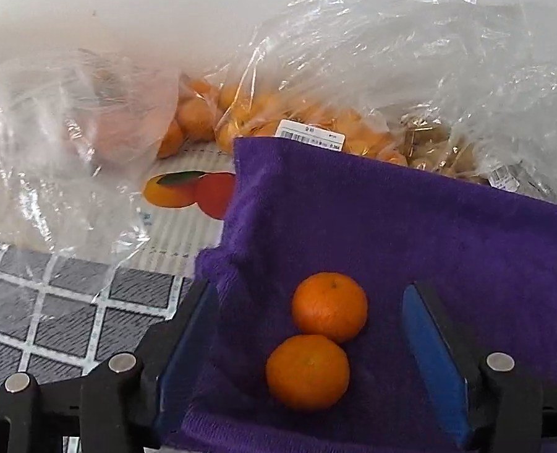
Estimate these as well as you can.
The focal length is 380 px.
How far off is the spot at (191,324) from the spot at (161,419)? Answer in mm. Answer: My estimate is 31 mm.
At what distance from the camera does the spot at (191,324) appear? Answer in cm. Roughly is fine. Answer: Maybe 9 cm.
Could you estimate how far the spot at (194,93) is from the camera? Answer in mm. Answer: Somewhere near 325 mm.
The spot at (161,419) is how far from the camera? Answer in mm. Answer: Somewhere near 67 mm.
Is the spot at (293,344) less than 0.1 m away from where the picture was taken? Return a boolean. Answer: False
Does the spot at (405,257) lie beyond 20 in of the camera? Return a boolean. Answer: False
